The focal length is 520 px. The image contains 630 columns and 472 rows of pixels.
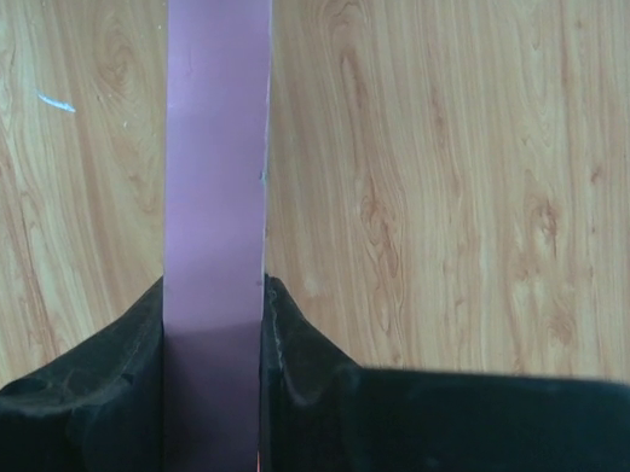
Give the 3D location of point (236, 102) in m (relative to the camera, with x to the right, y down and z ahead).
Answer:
(-0.016, -0.026, 0.100)

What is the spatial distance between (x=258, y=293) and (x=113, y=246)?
0.33 meters

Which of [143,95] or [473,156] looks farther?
[473,156]

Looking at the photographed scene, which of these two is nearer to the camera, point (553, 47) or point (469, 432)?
point (469, 432)

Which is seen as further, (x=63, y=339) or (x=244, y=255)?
(x=63, y=339)

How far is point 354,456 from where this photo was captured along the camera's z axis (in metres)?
0.03

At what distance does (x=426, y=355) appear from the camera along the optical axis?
0.53 metres

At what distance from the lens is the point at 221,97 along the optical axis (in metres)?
0.10

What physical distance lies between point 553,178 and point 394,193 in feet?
0.58

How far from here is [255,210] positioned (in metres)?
0.10

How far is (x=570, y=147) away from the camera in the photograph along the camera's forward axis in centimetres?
56.0

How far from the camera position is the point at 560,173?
1.833ft

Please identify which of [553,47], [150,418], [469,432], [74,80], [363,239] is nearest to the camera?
[469,432]

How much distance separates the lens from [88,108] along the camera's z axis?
38.3 centimetres

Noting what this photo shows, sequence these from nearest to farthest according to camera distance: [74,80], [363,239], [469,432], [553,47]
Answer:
[469,432] → [74,80] → [363,239] → [553,47]

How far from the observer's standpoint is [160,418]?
106 millimetres

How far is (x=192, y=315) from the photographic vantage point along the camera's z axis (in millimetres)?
104

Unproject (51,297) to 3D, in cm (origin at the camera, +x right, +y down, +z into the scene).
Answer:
(-21.2, 5.0, 39.0)

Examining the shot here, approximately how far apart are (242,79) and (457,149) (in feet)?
1.44

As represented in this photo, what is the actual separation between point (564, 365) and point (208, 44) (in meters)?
0.60

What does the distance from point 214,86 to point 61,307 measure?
14.16 inches

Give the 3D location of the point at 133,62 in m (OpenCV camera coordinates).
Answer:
(-0.144, -0.138, 0.392)

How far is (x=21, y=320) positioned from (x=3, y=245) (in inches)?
2.45
